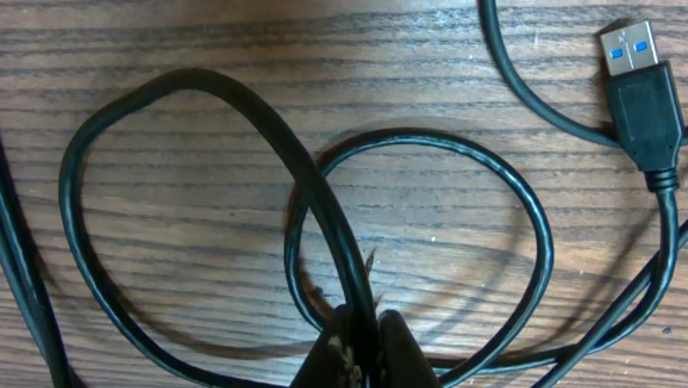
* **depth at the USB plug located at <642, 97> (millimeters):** 127
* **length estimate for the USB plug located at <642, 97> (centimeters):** 4.9
